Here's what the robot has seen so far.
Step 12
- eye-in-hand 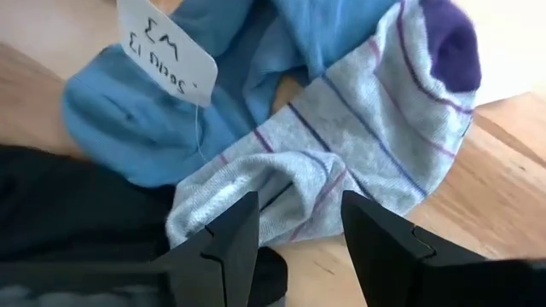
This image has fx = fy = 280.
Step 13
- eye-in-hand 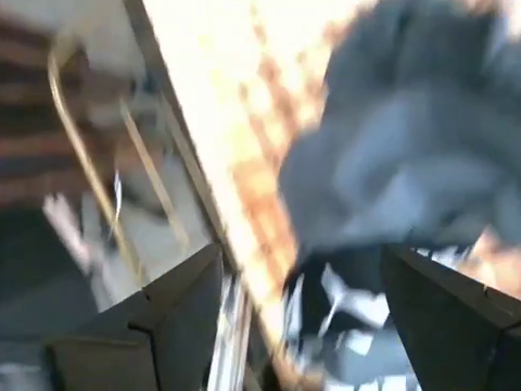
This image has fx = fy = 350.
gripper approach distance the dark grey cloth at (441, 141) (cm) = 4.3
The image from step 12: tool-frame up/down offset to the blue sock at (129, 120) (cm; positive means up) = +2.5
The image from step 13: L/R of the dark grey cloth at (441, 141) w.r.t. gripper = right
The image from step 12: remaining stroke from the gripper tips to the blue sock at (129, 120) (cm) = 3.1
